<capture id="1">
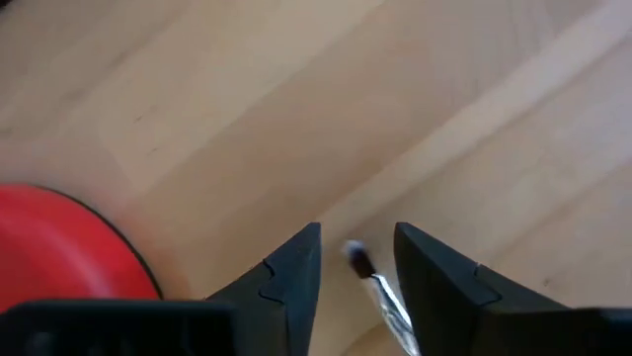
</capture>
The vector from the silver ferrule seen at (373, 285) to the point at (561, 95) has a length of 89 mm.
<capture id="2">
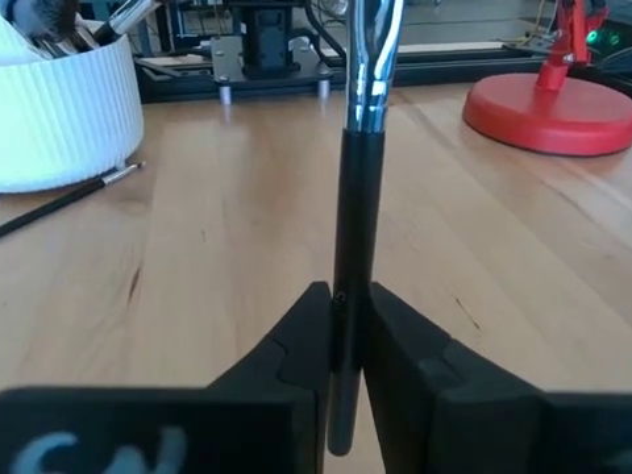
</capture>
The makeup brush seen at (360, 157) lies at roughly 81 mm from the camera.
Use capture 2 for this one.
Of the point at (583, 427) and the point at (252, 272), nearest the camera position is the point at (583, 427).
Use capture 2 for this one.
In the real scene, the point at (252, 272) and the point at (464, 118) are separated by 302 mm, point to point.
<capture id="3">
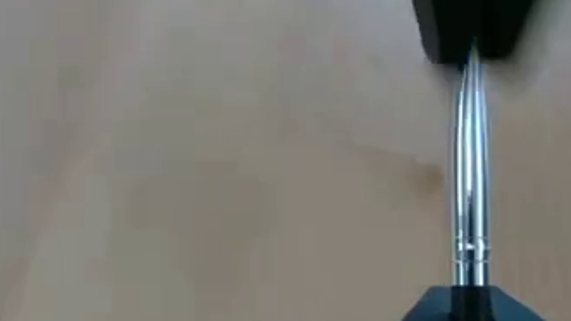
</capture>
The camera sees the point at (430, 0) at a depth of 75 mm.
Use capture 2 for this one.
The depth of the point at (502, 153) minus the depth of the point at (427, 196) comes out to 65 mm.
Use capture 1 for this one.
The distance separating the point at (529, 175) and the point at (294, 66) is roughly 88 mm.
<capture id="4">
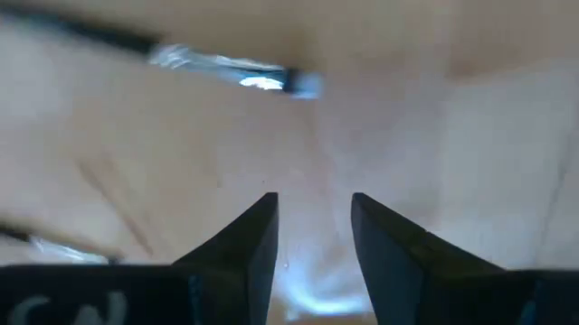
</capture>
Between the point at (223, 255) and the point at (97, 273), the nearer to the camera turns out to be the point at (97, 273).
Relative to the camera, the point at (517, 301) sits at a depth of 39 mm.
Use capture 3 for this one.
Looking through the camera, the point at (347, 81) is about 152 mm away.
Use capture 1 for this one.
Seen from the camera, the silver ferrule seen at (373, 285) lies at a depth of 110 mm.
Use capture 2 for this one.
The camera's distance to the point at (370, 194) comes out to 84 mm.
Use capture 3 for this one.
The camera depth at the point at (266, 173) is 141 mm.
